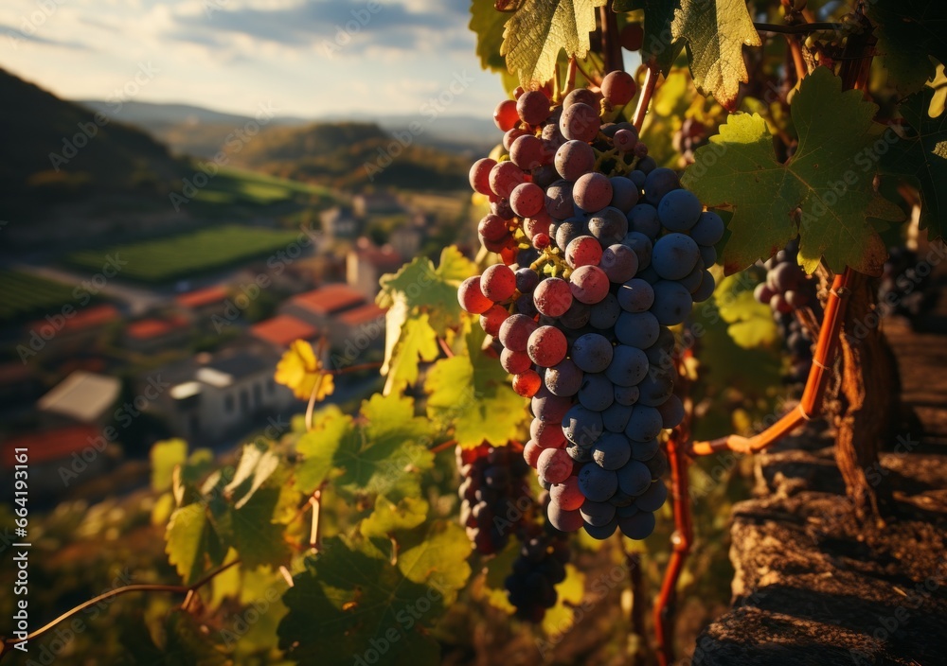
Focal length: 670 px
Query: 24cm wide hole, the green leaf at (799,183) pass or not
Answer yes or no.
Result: yes
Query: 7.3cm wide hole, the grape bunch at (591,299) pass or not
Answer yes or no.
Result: no
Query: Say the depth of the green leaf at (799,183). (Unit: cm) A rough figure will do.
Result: about 31cm
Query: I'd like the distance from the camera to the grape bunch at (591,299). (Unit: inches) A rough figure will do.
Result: about 12in
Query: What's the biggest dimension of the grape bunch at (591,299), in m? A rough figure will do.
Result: about 0.20m
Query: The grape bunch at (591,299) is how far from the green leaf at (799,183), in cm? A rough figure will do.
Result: about 11cm
